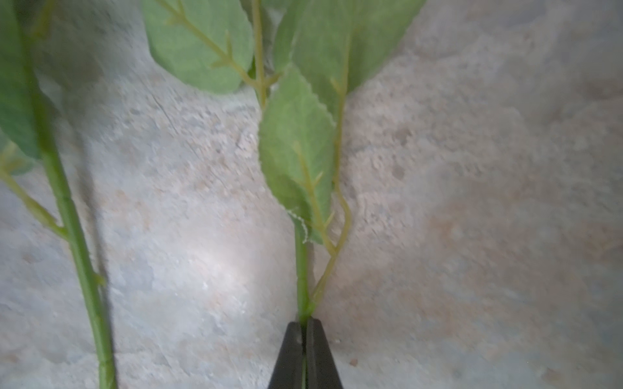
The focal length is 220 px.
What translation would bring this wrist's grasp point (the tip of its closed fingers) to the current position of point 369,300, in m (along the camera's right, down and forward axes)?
(0.029, -0.008, 0.005)

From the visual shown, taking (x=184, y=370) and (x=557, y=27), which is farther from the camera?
(x=184, y=370)

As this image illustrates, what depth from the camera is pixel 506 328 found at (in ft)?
0.330

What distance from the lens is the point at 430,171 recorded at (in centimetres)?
9.2

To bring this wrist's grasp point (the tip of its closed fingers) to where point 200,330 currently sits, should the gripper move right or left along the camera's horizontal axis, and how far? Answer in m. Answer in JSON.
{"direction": "left", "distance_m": 0.050}

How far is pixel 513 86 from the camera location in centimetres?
8.7

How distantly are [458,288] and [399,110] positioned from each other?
79 mm

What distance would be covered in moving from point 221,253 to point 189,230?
17mm

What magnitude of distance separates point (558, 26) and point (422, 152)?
6.6 centimetres

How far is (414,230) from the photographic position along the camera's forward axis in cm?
9.6

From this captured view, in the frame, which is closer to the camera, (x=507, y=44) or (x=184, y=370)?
(x=507, y=44)

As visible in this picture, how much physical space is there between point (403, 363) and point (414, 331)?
0.016m

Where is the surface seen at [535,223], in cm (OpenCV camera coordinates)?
(10.1, 0.9, 9.5)

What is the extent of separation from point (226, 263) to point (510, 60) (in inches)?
5.57

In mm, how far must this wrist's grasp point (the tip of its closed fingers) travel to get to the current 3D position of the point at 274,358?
27

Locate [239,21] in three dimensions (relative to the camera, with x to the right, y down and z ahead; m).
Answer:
(-0.022, -0.056, 0.073)

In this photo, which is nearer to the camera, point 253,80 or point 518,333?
point 253,80

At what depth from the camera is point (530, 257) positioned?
97 mm

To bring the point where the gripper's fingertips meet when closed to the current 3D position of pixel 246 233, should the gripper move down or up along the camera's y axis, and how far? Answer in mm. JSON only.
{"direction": "up", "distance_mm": 37}

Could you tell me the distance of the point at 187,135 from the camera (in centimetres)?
9.2

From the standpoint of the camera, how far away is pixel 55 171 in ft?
0.291

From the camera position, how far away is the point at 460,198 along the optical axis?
9.4cm

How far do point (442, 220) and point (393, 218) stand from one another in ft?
0.070

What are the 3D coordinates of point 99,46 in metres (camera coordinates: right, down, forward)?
(-0.083, -0.059, 0.089)

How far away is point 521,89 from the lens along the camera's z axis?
87mm
